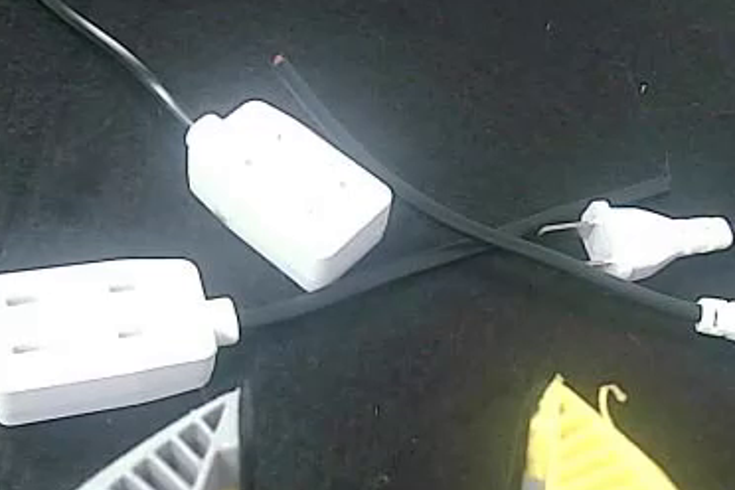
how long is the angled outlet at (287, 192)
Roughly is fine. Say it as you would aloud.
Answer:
Six centimetres.
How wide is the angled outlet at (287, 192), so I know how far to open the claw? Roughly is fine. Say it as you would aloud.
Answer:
Three centimetres.
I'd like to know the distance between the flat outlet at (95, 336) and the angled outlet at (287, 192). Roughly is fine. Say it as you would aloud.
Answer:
Six centimetres.
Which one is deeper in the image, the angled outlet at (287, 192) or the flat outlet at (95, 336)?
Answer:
The angled outlet.
